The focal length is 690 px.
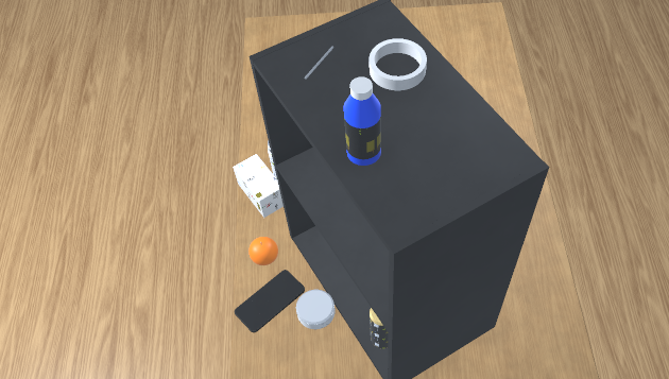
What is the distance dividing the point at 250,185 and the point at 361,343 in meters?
0.467

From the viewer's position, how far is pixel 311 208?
1.336m

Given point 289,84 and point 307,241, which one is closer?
point 289,84

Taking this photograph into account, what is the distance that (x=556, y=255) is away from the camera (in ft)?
5.197

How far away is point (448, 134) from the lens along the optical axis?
1.047 m

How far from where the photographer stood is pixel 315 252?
1616 millimetres

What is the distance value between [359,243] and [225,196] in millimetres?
1647

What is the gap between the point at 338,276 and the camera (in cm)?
157.6

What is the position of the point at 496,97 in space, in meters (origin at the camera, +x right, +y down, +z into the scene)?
(0.445, -0.254, 1.870)

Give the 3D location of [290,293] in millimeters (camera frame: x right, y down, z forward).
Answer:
(-100, 237, 1564)

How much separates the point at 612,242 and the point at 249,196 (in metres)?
1.589

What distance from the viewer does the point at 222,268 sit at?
266.6 centimetres

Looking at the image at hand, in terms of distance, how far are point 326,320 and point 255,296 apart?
18.1 centimetres

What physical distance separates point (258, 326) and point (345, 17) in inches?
27.88

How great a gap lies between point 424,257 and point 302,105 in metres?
0.312

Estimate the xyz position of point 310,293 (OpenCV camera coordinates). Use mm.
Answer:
(-53, 233, 1531)

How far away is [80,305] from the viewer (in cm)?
261.5

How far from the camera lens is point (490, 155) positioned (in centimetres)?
102.0

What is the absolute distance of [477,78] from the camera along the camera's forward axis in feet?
6.279
